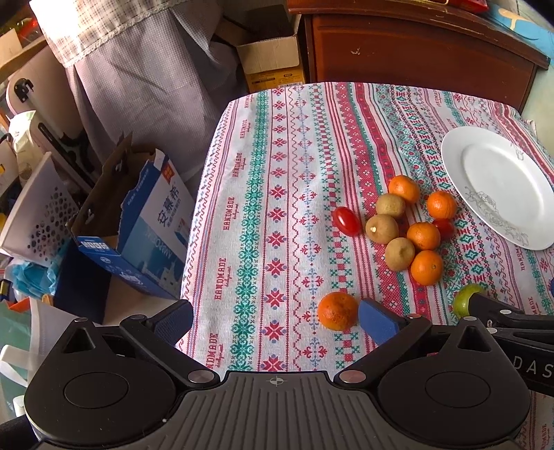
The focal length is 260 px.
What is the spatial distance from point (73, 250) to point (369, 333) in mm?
628

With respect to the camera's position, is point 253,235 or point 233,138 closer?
point 253,235

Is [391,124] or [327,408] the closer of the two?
[327,408]

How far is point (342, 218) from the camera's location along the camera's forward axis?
0.228 meters

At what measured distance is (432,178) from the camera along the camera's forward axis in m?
0.256

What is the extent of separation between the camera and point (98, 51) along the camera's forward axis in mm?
291

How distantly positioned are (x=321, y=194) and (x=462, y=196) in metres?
0.155

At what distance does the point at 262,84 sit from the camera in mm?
505

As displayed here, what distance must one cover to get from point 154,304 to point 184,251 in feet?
0.528

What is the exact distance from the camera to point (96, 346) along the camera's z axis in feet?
0.206

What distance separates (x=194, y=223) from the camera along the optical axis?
10.77 inches

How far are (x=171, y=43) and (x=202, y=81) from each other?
4.40 inches

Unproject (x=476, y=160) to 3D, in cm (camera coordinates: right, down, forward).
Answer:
(26.3, -10.5, 25.5)

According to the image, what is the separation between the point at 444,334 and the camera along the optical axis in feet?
0.256

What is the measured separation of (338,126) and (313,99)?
0.068 meters

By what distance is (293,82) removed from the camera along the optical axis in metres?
0.498

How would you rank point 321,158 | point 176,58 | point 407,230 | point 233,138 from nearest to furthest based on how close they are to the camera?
point 407,230, point 321,158, point 233,138, point 176,58

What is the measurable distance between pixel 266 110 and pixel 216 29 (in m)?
0.306

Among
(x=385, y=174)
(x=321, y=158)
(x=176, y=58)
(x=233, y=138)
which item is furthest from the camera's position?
(x=176, y=58)

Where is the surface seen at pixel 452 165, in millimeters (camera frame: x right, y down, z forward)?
(206, -88, 246)

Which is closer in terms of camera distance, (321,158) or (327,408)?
(327,408)

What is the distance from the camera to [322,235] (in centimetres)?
23.5

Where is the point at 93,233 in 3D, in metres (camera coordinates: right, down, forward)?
(-0.346, -0.011, 0.396)
